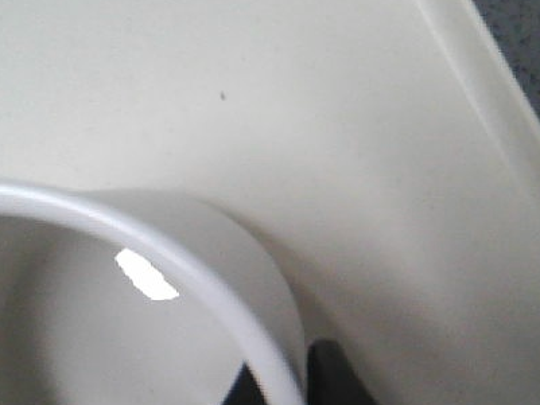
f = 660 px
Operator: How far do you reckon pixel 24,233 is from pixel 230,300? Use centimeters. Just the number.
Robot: 7.9
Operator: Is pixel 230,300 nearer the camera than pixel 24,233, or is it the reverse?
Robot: pixel 230,300
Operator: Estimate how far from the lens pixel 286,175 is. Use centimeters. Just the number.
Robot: 18.3
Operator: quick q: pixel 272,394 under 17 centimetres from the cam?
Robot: Yep
